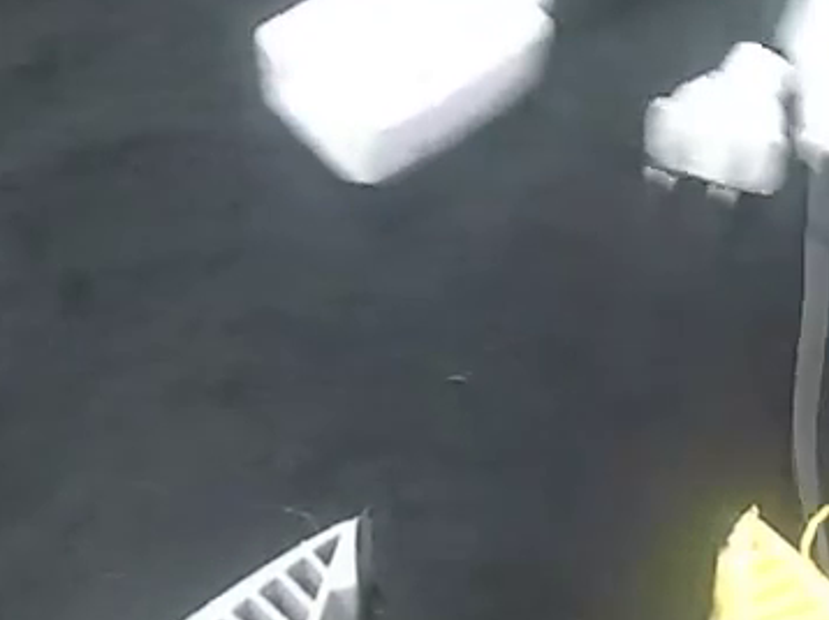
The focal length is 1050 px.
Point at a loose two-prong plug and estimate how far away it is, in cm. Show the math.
Position in the image: (725, 119)
Endpoints: (647, 113), (788, 125)
Apparent span = √((788 - 647)² + (125 - 113)²) = 142 px
True span ≈ 3.0 cm
Depth = focal length × true span / apparent span = 1050 × 3.0 / 142 = 22.2 cm
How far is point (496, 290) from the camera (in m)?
0.204
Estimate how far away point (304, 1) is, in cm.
22.8
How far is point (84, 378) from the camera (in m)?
0.182
